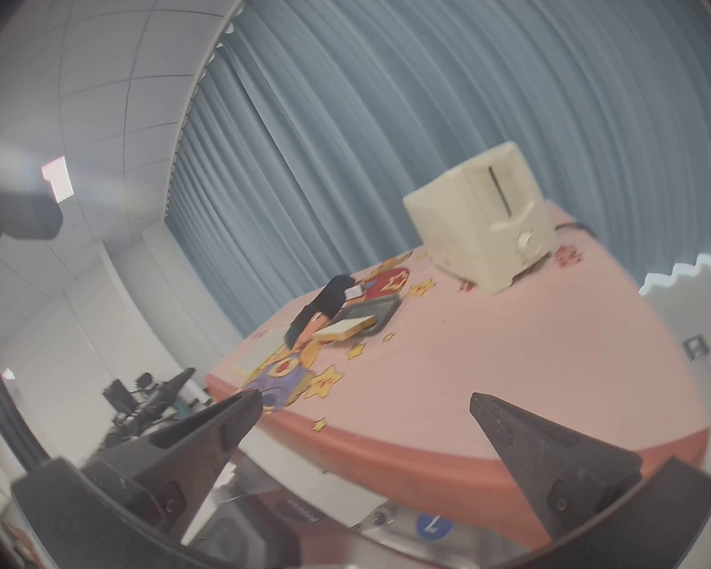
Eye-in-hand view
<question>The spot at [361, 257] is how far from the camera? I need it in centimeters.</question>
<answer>143.3 cm</answer>
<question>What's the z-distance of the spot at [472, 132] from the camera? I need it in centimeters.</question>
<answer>77.1 cm</answer>
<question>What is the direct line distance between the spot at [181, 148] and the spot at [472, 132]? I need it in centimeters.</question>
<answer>283.6 cm</answer>
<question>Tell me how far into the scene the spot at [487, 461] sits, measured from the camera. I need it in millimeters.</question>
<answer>107 mm</answer>
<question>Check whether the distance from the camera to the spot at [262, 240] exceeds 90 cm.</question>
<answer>Yes</answer>
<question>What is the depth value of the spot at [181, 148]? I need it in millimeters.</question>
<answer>1875 mm</answer>
